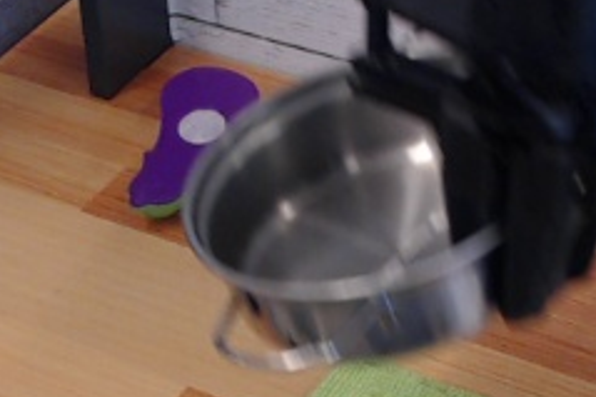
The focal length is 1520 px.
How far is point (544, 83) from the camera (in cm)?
31.8
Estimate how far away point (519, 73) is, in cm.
31.8
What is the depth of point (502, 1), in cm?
31.5
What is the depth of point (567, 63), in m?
0.312
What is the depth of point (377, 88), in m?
0.360
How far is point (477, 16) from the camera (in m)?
0.321
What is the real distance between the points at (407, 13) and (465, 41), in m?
0.018
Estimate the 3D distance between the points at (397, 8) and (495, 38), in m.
0.029
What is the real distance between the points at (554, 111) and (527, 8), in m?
0.033
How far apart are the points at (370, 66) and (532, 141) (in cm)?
4.6
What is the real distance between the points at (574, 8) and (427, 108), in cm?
5.6
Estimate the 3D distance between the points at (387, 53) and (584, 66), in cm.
6.1
